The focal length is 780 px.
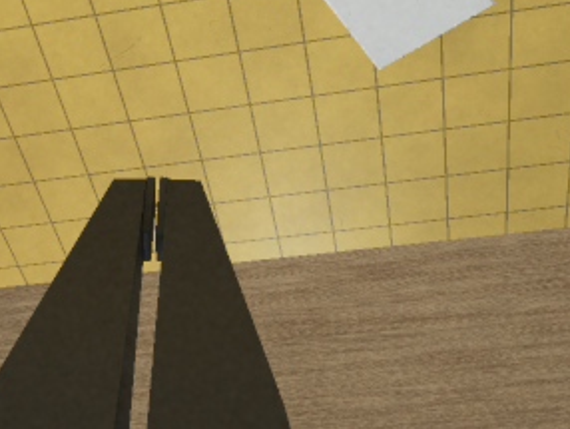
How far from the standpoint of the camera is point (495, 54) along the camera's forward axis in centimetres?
32.1

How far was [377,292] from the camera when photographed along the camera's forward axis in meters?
1.51

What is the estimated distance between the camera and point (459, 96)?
335 millimetres

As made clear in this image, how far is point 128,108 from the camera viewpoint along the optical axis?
333 mm

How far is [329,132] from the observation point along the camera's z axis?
0.35m
